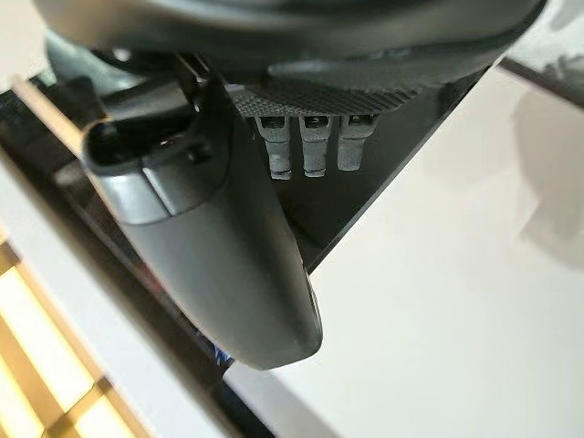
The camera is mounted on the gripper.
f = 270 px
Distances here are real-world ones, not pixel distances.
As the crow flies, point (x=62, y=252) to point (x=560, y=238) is 67 cm.
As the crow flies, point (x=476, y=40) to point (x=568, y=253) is 48 cm.
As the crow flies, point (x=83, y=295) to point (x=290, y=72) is 37 cm.
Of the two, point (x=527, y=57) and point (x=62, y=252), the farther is point (x=527, y=57).
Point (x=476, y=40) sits 5 cm from the camera.
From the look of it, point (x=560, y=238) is 39 cm from the camera.
